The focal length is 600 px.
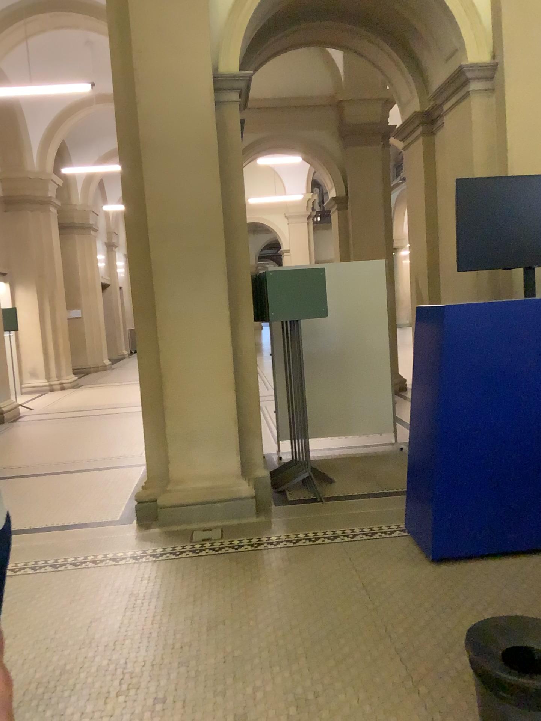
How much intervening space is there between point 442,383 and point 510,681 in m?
1.78

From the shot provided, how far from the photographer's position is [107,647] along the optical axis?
9.00 feet

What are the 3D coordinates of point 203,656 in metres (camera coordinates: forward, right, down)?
(2.63, -0.30, 1.31)

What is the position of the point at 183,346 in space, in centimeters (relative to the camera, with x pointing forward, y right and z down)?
(432, -64, -9)

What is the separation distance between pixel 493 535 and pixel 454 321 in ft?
4.11

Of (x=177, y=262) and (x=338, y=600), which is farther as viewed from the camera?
(x=177, y=262)

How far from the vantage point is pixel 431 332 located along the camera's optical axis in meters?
3.32

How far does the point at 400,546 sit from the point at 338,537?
40cm

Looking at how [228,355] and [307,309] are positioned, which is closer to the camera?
[228,355]

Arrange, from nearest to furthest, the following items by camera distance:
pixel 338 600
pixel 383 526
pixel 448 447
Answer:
pixel 338 600, pixel 448 447, pixel 383 526

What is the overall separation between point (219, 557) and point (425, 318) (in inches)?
74.4

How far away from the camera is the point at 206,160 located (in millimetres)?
4215

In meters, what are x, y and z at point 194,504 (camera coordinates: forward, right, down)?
(4.39, -0.57, 1.07)

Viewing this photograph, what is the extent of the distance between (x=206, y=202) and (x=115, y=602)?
2654 millimetres

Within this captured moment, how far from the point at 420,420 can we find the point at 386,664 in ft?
4.66

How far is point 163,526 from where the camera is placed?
164 inches

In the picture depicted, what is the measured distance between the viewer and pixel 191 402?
435 cm

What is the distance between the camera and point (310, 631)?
278 centimetres

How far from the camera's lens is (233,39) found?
168 inches

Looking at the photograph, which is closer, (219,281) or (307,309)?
(219,281)

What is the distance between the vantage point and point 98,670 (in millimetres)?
2578

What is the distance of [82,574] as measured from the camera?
355 centimetres

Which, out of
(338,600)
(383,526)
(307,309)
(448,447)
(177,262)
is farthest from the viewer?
(307,309)
